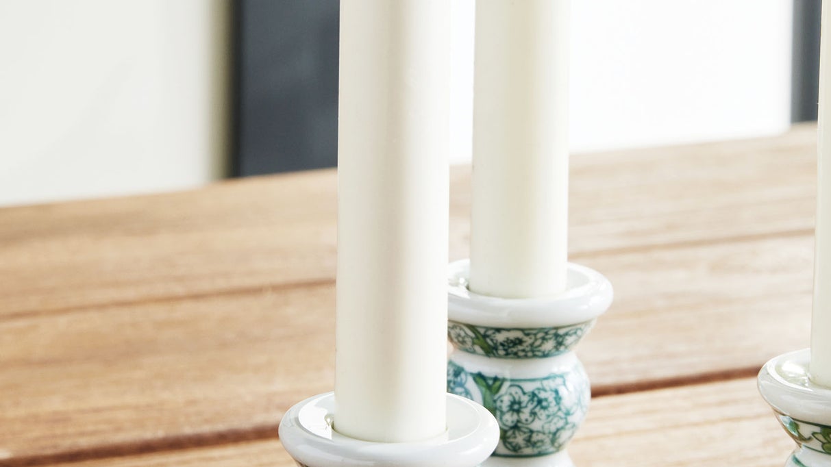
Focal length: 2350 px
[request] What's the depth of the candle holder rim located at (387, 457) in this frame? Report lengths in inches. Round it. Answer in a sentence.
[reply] From the viewpoint of this photo, the candle holder rim located at (387, 457) is 19 inches away.
